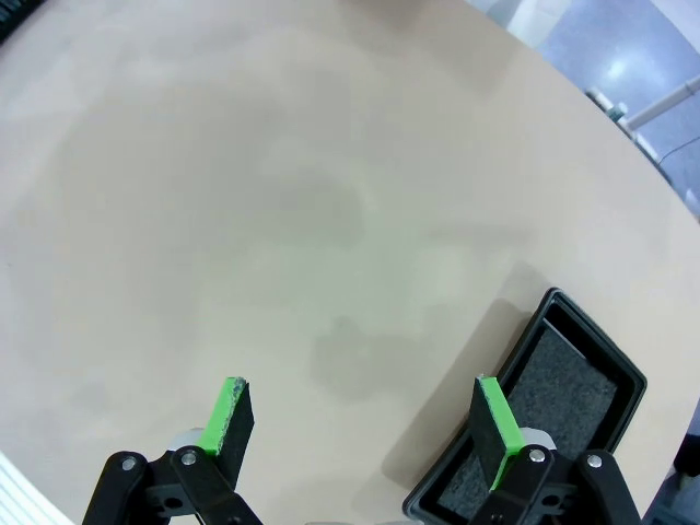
Estimate the distance that separates pixel (107, 377) and pixel (514, 223).
A: 0.15 meters B: 0.22 meters C: 0.33 meters
C
Distance from pixel (419, 238) to pixel (568, 106)?
A: 0.45 meters B: 0.11 meters C: 0.22 meters
C
Camera distance of pixel (514, 223)?
A: 0.46 meters B: 0.30 meters
B
what's the real distance pixel (284, 144) to pixel (268, 407)
A: 0.30 meters B: 0.19 meters
B
Pixel (268, 407) is less than 0.2 meters from camera, true?
A: No B: Yes
A
How far is pixel (419, 238) from me, looking through this camera?
A: 0.57 meters B: 0.28 meters C: 1.13 meters
B
What's the camera's distance to pixel (284, 144)?
A: 0.06 meters B: 0.28 meters C: 0.10 meters D: 0.16 meters
B
